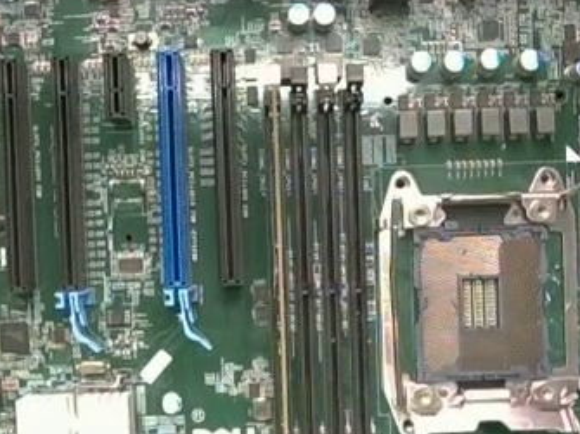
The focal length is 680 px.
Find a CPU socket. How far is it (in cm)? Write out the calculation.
Position in the image: (475, 267)
Edges: (475, 195), (483, 425)
Span in pixels = sqrt((483 - 475)^2 + (425 - 195)^2) = 230 px
Physical span ≈ 8.7 cm
Depth = focal length * physical span / span in pixels = 680 * 8.7 / 230 = 25.7 cm
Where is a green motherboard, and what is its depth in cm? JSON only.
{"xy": [210, 275], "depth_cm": 26.7}
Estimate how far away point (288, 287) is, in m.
0.264
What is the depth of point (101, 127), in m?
0.268
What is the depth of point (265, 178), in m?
0.266
